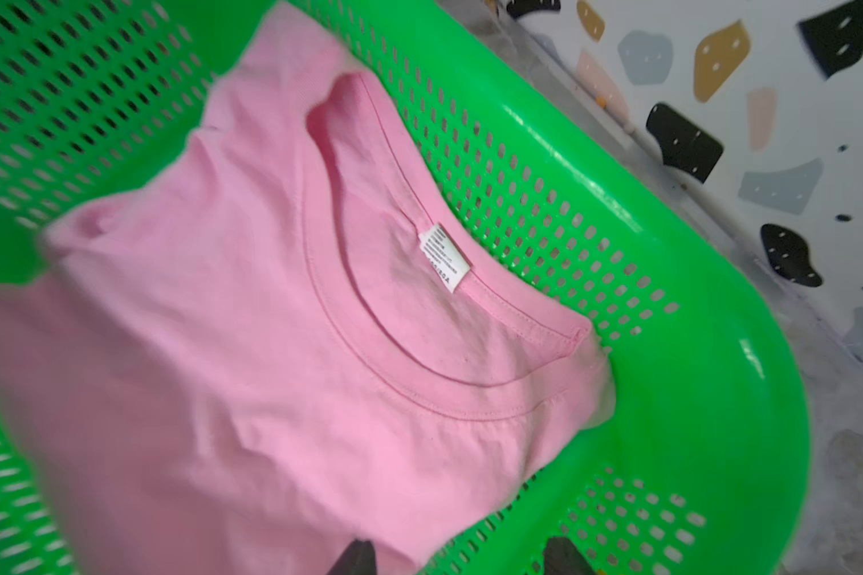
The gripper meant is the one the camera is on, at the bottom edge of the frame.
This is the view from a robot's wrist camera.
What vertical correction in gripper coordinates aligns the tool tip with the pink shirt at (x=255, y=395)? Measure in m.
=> 0.021 m down
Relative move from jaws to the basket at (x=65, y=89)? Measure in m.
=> 0.193 m to the left / 0.106 m up / 0.151 m forward
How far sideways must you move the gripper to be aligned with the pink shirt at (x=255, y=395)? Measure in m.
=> 0.105 m to the left
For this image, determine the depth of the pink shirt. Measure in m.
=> About 0.192 m
